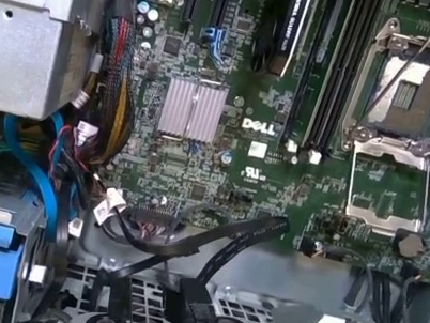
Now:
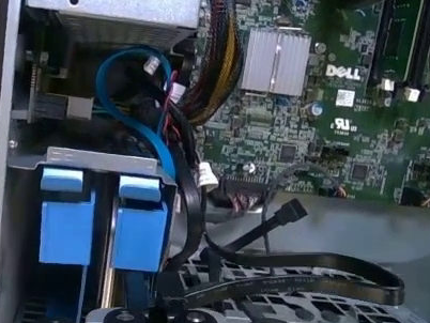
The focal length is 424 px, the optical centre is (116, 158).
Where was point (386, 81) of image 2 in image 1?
[290, 142]
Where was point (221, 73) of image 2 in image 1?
[113, 129]
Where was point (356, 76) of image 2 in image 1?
[271, 131]
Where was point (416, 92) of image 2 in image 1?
[318, 155]
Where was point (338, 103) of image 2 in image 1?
[250, 153]
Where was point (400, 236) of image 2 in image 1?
[299, 277]
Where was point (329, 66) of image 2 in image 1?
[246, 119]
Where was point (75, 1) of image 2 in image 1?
out of view
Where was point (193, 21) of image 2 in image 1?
[39, 113]
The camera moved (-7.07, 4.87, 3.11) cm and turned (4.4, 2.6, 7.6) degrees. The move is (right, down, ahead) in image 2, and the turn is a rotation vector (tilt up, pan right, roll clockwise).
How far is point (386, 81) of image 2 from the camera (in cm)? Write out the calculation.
Match in image 1: (290, 142)
Lens distortion: small
With the camera's turn undone = (290, 142) rotated by (-4.4, -2.6, -7.6) degrees = (266, 153)
Shift in x = 266 - 386 = -120 px
Pixels from centre = 266 - 116 = 150 px
Depth = (focal length * move right - pixels from centre * move ahead) / shift = (424 * (-7.07) - 150 * 3.11) / (-120) = (-2997.68 - 466.5) / (-120) = -3464.18 / (-120) = 28.9 cm
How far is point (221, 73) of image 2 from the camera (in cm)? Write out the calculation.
Match in image 1: (113, 129)
Lens distortion: small
With the camera's turn undone = (113, 129) rotated by (-4.4, -2.6, -7.6) degrees = (92, 163)
Shift in x = 92 - 221 = -129 px
Pixels from centre = 92 - 116 = -24 px
Depth = (focal length * move right - pixels from centre * move ahead) / shift = (424 * (-7.07) - (-24) * 3.11) / (-129) = (-2997.68 - (-74.64)) / (-129) = -2923.04 / (-129) = 22.7 cm
